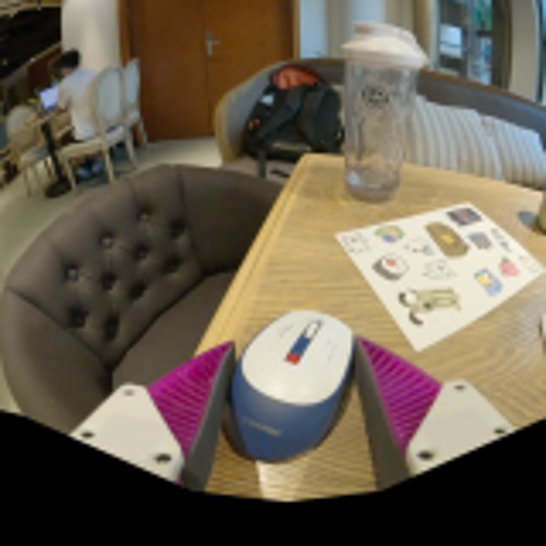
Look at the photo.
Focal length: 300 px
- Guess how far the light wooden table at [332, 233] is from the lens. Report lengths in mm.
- roughly 315 mm
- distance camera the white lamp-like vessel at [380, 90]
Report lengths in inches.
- roughly 9.9 in
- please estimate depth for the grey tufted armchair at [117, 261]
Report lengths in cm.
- roughly 51.7 cm
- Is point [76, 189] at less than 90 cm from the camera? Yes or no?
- no
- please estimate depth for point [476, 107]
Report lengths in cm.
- roughly 95.9 cm
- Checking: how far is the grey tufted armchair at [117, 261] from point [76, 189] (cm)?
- roughly 234.5 cm
